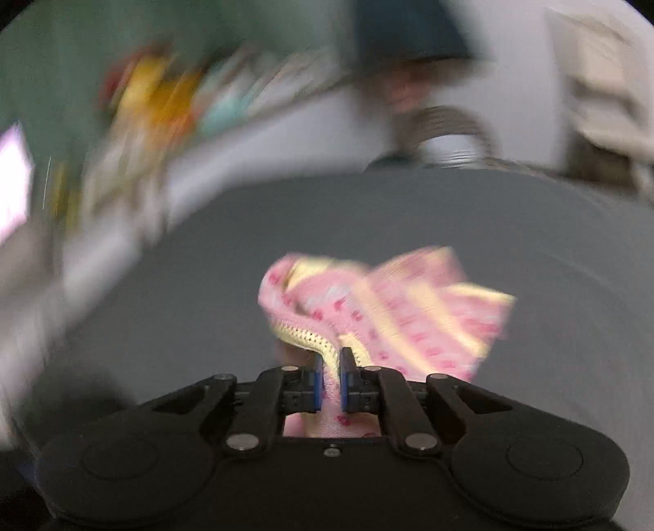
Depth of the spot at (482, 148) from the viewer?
approximately 1317 mm
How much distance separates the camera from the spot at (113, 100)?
approximately 797 mm
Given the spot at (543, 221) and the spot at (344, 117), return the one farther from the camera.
the spot at (344, 117)
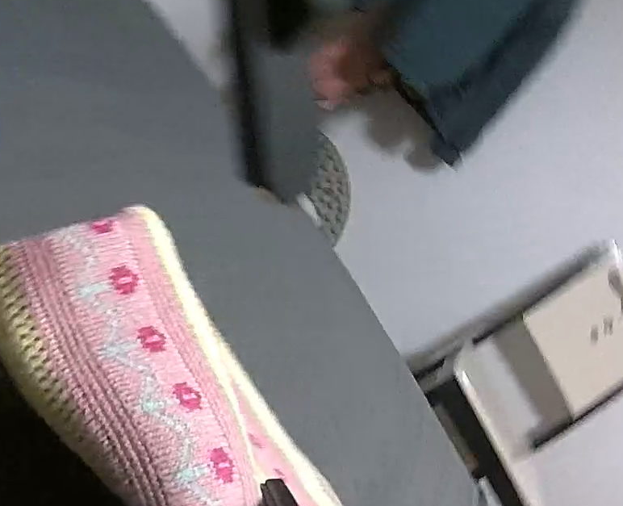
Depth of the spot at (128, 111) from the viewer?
approximately 424 mm
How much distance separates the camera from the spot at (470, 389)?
approximately 1231 mm
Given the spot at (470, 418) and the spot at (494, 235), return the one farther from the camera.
the spot at (494, 235)
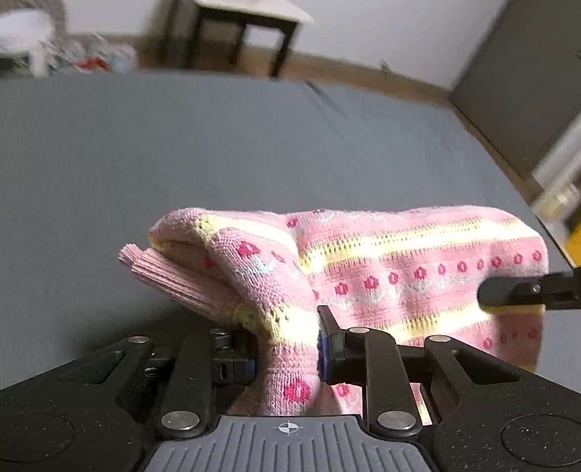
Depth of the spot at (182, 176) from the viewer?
approximately 354 mm
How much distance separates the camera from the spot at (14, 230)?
approximately 245 mm
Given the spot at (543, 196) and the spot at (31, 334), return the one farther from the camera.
the spot at (543, 196)
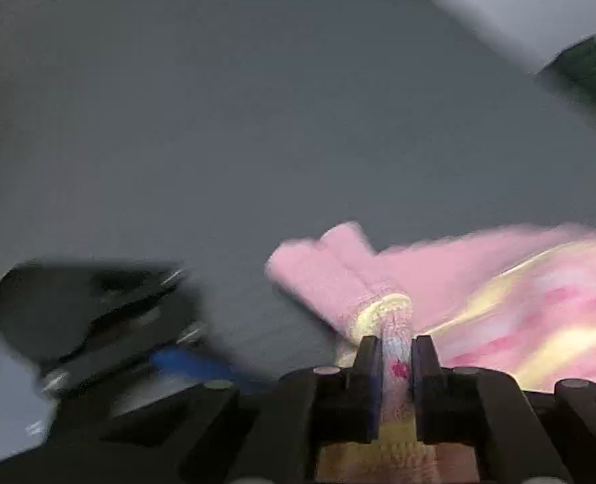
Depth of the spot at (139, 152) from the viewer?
approximately 334 mm
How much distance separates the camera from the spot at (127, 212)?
approximately 296 mm
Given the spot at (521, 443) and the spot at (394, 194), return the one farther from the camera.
the spot at (394, 194)
